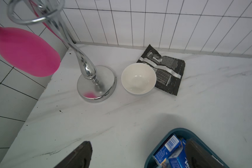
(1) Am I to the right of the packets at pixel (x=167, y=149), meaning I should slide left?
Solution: No.
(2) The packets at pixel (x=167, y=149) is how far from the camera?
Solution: 24cm.
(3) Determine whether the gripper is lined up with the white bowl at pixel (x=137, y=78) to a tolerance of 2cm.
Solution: No.
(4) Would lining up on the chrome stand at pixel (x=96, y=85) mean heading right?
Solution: No.
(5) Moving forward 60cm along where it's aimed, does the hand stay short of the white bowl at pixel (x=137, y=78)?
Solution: No.
